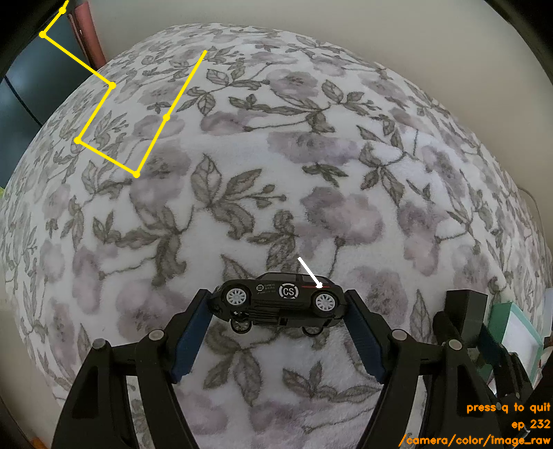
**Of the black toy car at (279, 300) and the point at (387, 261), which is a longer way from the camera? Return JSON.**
{"answer": "point at (387, 261)"}

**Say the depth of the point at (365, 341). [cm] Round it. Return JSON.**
{"answer_cm": 8}

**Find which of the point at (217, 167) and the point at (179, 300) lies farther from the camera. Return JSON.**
{"answer": "point at (217, 167)"}

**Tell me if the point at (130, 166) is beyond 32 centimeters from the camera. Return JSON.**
{"answer": false}

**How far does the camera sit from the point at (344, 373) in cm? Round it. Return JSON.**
{"answer_cm": 13}

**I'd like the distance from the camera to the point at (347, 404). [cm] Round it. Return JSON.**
{"answer_cm": 12}

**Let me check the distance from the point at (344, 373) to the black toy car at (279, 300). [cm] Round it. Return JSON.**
{"answer_cm": 9}

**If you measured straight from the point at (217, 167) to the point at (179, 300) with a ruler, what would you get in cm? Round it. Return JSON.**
{"answer_cm": 11}

